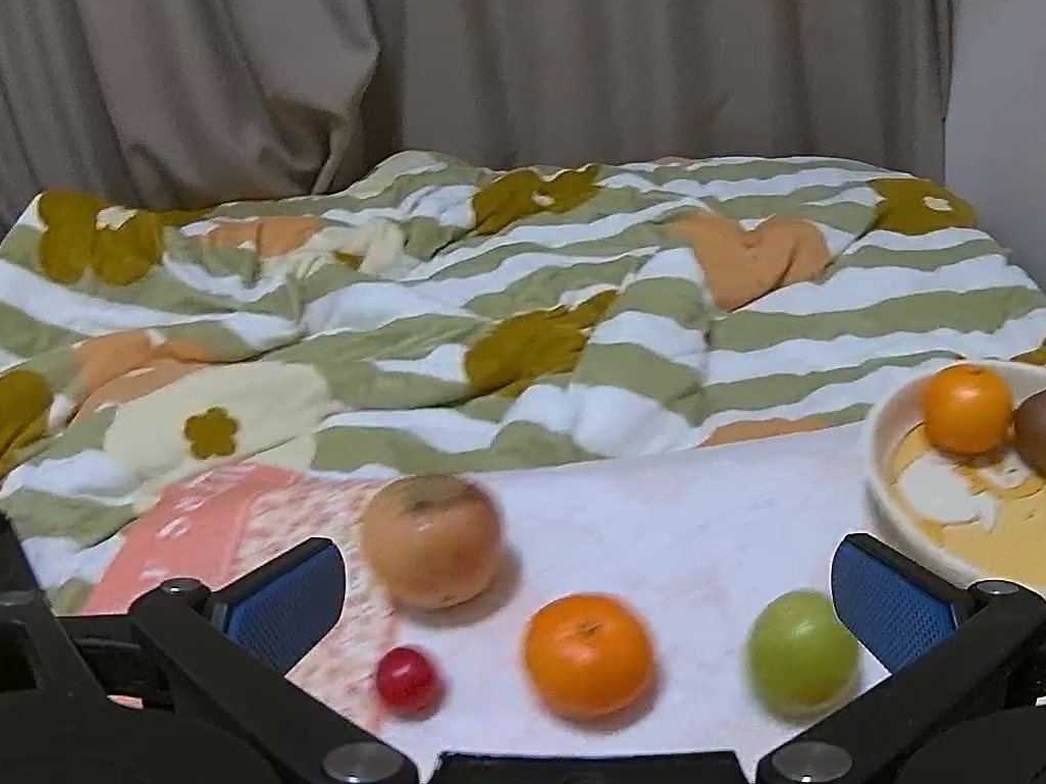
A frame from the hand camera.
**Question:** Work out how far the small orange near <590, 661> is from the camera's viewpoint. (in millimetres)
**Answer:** 301 mm.

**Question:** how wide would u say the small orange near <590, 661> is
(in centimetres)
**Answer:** 5.3 cm.

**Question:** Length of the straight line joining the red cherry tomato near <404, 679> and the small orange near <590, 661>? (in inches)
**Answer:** 3.4 in.

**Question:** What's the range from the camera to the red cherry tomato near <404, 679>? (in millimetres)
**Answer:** 315 mm.

